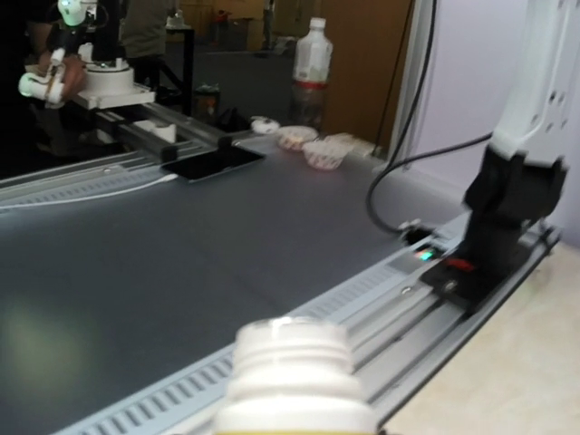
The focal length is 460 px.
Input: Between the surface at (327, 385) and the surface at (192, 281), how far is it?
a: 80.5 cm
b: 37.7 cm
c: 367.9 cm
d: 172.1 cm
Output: b
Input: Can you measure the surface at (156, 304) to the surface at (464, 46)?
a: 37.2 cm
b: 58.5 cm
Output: b
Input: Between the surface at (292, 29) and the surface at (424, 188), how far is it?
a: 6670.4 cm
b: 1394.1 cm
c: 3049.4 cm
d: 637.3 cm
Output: d
